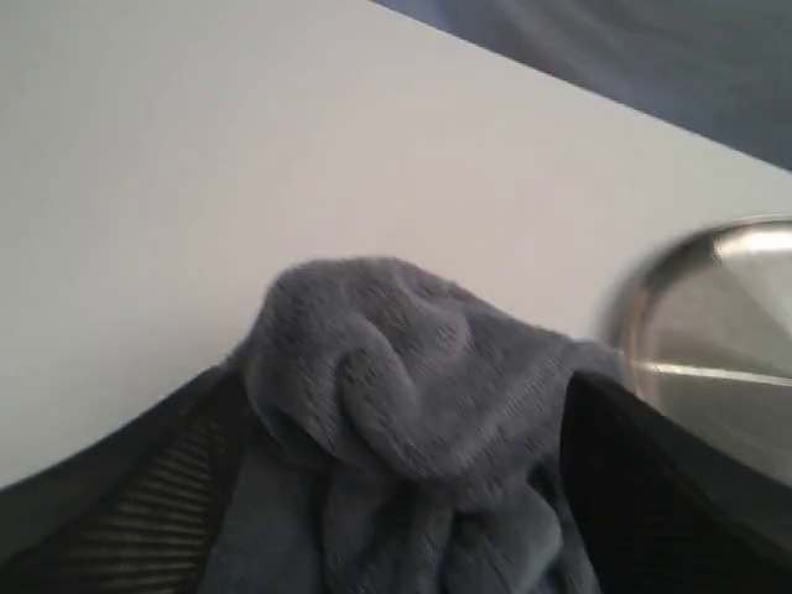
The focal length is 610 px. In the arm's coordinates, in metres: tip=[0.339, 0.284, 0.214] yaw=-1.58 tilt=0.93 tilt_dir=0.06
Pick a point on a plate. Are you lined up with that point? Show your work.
Plate: pixel (718, 322)
Where the gripper would land if it went straight down: (421, 553)
Offset right in the image ~ 0.184 m
Offset up in the image ~ 0.147 m
Image right, in the arm's axes = (cos(yaw), sin(yaw)) = (cos(-1.58), sin(-1.58)) = (-0.009, -1.000)
Image up, in the arm's axes = (-sin(yaw), cos(yaw)) = (1.000, -0.009)
Move = offset right * image right + offset up * image up = 0.184 * (-0.009, -1.000) + 0.147 * (1.000, -0.009) = (0.145, -0.185) m
Goal = tip + move = (0.339, 0.284) + (0.145, -0.185) = (0.484, 0.099) m
Distance to move = sqrt(0.145**2 + (-0.185)**2) = 0.235 m
Lined up (within 0.02 m)? 0.235 >= 0.02, so no
